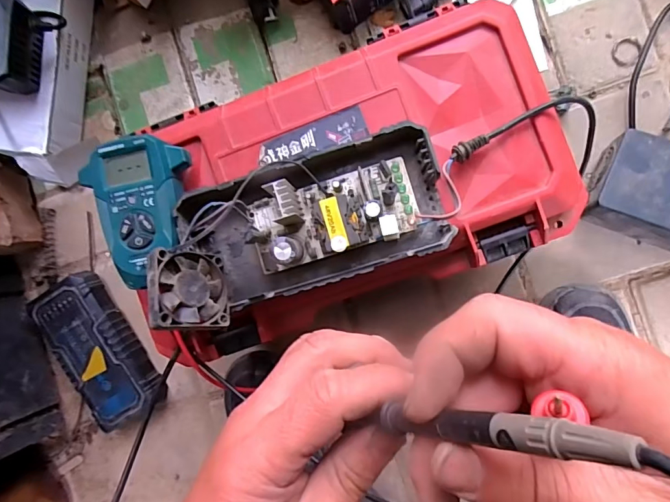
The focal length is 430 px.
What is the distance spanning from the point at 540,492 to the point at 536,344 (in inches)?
1.59

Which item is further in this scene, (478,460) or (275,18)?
(275,18)

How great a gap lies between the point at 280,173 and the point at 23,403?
0.420 meters

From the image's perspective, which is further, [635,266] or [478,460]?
[635,266]

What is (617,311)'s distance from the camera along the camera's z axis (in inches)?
16.37

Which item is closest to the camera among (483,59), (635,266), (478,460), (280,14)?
(478,460)

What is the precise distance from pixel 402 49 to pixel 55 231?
46.6cm

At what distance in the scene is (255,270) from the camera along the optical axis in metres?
0.318

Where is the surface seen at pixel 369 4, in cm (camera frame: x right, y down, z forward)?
(3.9, -27.5, 47.6)

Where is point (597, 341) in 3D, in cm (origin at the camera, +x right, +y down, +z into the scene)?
(7.5, 2.6, 12.2)

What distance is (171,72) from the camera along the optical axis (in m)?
0.505

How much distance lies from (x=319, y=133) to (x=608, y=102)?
339 millimetres

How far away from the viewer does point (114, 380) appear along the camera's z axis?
49.3 cm

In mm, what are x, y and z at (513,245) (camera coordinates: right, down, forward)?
(135, -4, 325)

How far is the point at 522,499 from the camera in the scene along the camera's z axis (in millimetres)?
120

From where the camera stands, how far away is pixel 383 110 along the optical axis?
12.35 inches

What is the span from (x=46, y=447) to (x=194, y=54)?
510mm

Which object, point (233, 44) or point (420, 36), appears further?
point (233, 44)

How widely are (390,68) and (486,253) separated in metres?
0.154

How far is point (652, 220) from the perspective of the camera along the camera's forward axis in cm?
38.4

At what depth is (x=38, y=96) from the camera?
461 millimetres

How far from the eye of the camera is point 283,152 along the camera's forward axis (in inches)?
12.62

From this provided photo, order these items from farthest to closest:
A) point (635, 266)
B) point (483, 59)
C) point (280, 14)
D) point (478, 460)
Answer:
point (280, 14) → point (635, 266) → point (483, 59) → point (478, 460)
